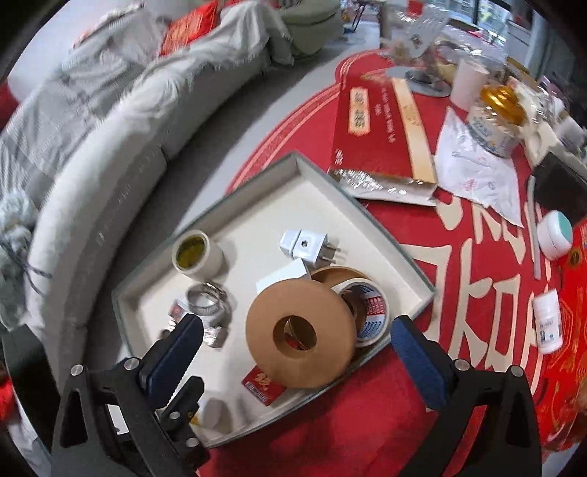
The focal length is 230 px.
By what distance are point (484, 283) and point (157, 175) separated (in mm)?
1007

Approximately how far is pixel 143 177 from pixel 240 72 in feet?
2.356

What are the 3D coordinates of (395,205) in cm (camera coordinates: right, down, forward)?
(11.0, -5.1, 23.1)

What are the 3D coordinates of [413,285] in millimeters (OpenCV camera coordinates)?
(108, 32, 188)

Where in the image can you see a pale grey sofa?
(110, 128)

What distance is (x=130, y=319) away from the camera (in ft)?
0.712

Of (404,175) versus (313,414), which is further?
(404,175)

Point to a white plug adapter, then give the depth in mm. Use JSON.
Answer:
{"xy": [306, 246], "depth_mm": 207}

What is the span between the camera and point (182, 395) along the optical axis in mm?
121

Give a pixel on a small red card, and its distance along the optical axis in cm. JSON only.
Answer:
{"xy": [263, 385], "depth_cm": 16.9}

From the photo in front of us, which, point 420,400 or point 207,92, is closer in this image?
point 420,400

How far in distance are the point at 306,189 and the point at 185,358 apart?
0.216 metres

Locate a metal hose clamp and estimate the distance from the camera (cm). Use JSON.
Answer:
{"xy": [208, 299], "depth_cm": 21.3}

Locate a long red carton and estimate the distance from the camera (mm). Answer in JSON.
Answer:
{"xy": [382, 125], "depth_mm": 253}

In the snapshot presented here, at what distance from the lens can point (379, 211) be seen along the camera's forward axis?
9.09 inches

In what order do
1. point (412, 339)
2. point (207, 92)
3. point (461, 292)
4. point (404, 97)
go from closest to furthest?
1. point (412, 339)
2. point (461, 292)
3. point (404, 97)
4. point (207, 92)

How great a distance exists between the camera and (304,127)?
30.3 centimetres

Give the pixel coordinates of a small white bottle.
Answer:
(547, 321)

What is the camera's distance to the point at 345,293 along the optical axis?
6.92 inches

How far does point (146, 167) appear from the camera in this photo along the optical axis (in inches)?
25.96

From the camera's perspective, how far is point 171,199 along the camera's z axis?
877 mm

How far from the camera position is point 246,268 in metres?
0.228

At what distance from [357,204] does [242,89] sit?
143.2 cm
